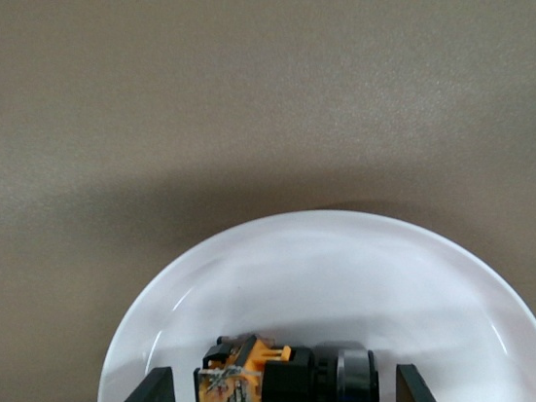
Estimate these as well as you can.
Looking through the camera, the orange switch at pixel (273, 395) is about fourteen centimetres away.
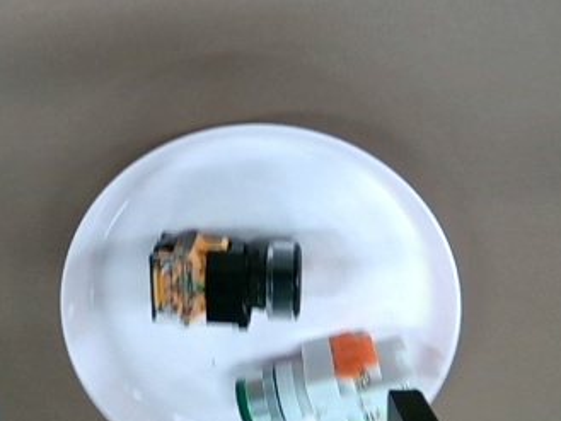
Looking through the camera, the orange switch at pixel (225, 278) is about twenty-nine centimetres away.
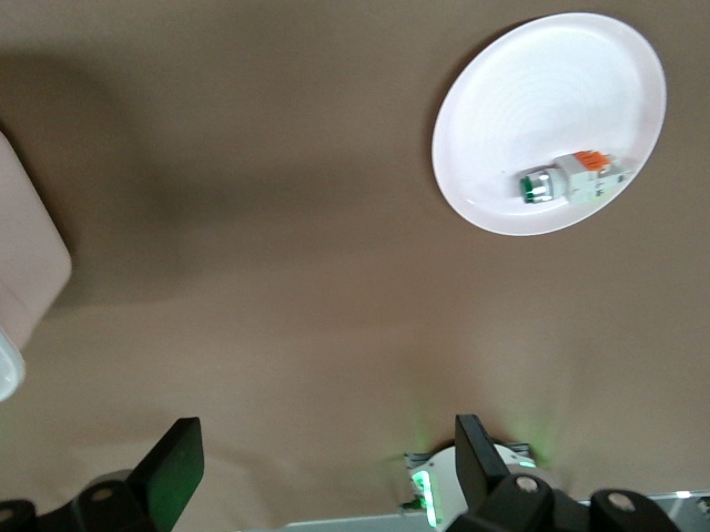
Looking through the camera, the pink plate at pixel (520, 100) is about thirty-five centimetres away.
